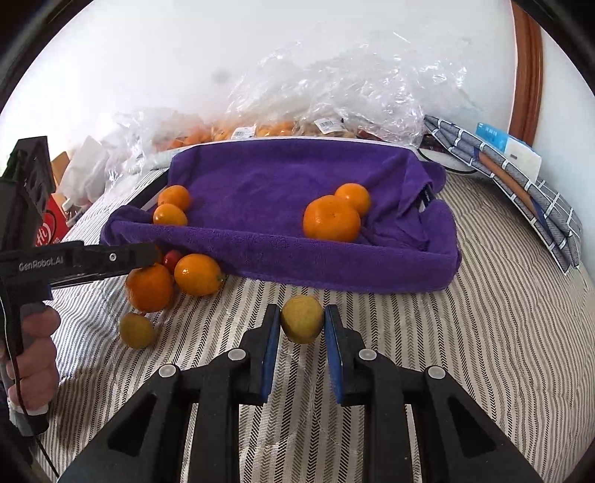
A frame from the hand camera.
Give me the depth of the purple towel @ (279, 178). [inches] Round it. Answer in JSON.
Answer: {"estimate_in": 11}
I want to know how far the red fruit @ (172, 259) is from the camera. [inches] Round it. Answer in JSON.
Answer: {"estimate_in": 6}
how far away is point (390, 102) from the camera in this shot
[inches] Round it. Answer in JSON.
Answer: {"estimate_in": 11}
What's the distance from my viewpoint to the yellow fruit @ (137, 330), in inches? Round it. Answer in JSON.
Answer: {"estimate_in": 5}
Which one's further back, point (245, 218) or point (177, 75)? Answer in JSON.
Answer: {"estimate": "point (177, 75)"}
